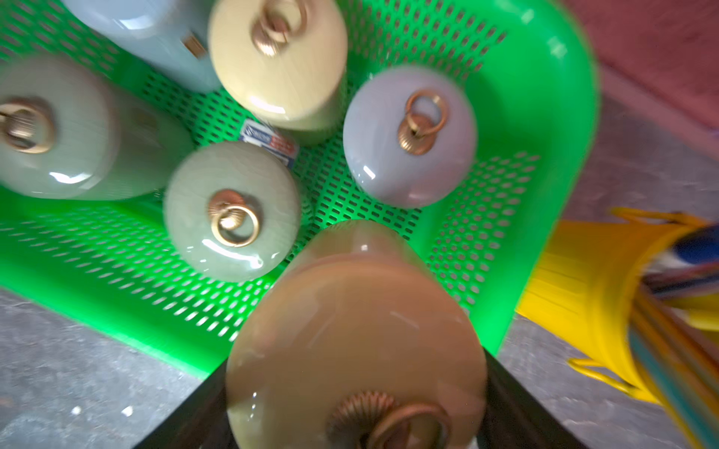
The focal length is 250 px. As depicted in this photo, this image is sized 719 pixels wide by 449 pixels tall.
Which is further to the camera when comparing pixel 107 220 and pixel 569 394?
pixel 569 394

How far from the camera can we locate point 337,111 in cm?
18.8

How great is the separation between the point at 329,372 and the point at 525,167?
168 millimetres

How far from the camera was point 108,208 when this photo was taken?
0.217m

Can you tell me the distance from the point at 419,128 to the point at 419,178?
26 millimetres

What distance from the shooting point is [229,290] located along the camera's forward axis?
194 mm

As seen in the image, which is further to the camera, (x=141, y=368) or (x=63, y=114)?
(x=141, y=368)

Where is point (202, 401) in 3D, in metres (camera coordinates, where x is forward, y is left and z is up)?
(0.069, 0.042, -0.047)

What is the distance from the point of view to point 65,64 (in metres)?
0.144

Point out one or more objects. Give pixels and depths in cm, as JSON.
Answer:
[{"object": "yellow pen bucket", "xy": [591, 295], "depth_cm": 14.9}]

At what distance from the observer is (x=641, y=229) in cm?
14.8

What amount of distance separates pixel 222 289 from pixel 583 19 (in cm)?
38.8

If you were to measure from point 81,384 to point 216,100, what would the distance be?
0.285 m

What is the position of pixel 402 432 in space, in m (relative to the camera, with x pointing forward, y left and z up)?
(0.062, -0.012, -0.049)

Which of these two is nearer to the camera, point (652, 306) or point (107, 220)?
point (652, 306)

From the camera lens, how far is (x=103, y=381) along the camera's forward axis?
0.797 ft

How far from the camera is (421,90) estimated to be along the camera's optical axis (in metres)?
0.141

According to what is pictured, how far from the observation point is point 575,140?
146mm
